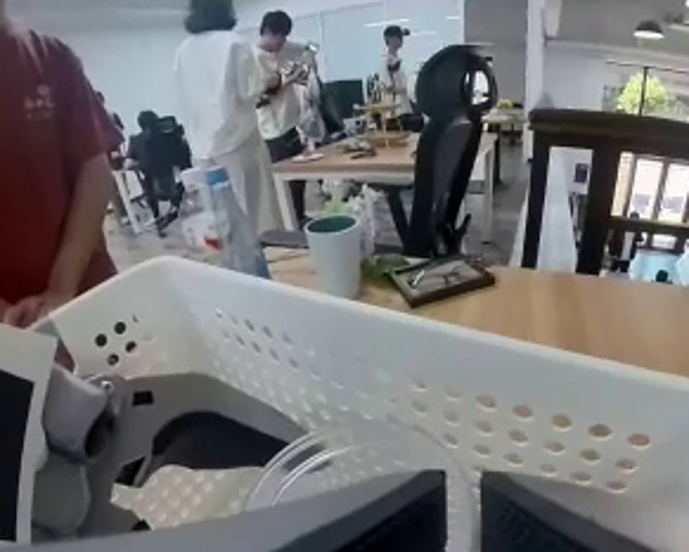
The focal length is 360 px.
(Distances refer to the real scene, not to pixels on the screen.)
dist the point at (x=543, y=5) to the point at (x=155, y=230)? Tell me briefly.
My estimate is 5.33 meters.
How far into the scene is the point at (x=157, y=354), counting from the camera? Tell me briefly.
It's roughly 0.26 meters from the lens.
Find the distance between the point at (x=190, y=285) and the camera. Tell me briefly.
I'd say 0.25 meters.
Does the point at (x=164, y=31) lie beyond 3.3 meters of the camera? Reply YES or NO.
YES
